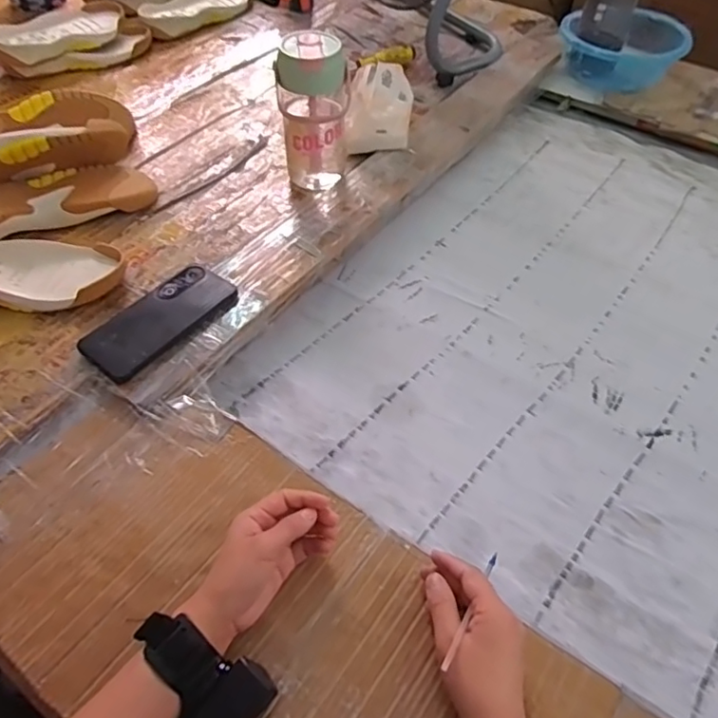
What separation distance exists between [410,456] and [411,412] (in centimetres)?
5.6

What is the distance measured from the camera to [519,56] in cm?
103.8

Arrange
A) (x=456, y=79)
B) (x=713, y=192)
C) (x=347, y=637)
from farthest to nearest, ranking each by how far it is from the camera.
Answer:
(x=456, y=79) > (x=713, y=192) > (x=347, y=637)

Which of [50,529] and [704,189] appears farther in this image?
[704,189]

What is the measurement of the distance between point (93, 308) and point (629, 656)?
638 millimetres

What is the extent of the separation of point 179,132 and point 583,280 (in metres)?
0.65

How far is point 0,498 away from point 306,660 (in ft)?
1.04

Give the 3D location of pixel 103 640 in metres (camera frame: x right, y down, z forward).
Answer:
(-0.201, 0.221, 0.453)

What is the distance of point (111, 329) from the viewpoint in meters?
0.62

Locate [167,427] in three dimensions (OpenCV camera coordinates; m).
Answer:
(-0.189, 0.068, 0.568)

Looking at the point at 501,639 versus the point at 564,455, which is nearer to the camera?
the point at 501,639

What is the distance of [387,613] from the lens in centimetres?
46.5

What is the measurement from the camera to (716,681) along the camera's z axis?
0.47 m

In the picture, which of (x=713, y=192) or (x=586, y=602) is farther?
(x=713, y=192)

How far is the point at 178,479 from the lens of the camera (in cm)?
53.7

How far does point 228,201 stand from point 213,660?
58.4 centimetres

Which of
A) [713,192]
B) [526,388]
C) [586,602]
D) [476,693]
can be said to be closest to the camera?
[476,693]

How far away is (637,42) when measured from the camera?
105.9cm

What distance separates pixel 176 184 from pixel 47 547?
1.704ft

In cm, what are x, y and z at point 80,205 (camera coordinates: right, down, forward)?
(-36.0, -19.8, 74.1)

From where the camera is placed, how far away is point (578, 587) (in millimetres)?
507

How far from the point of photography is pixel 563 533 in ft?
1.77

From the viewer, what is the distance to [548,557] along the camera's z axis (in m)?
0.52
